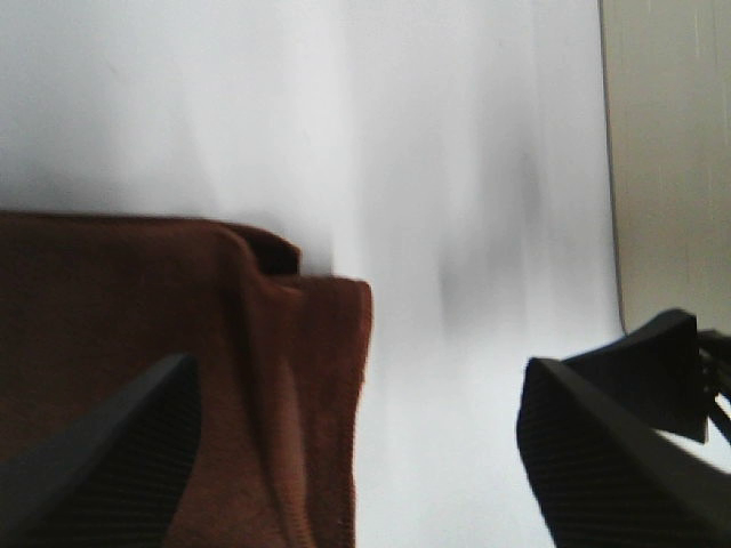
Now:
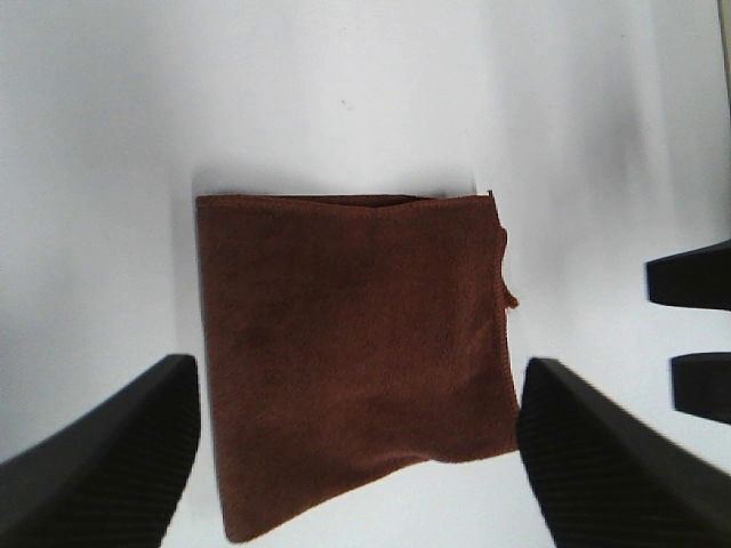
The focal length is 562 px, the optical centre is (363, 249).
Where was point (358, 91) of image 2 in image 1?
[140, 57]
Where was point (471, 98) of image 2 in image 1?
[312, 93]
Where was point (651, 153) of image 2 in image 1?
[524, 186]
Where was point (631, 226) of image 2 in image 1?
[498, 269]
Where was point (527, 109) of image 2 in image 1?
[385, 117]
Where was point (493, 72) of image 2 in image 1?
[345, 65]
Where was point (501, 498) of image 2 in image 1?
out of view
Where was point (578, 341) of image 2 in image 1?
[432, 407]
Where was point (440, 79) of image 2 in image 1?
[270, 61]
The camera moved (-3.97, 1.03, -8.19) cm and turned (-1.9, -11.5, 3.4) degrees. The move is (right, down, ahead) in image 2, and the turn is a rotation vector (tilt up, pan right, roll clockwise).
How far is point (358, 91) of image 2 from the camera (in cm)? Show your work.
Same point in image 1: (140, 57)
Lens distortion: small
Corrected for the turn = (140, 57) rotated by (1.9, 11.5, -3.4) degrees = (250, 58)
Disparity in x = 250 - 358 = -108 px
Pixels from centre = 250 - 363 = -113 px
Depth = (focal length × move right - pixels from centre × move ahead) / disparity = (562 × (-3.97) - (-113) × (-8.19)) / (-108) = (-2231.14 - 925.47) / (-108) = -3156.61 / (-108) = 29.2 cm
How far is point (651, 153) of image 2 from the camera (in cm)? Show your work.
Same point in image 1: (524, 186)
Lens distortion: small
Corrected for the turn = (524, 186) rotated by (1.9, 11.5, -3.4) degrees = (651, 147)
Disparity in y = 147 - 153 = -6 px, too small to triangulate
Depth by eye ≈ 41.1 cm
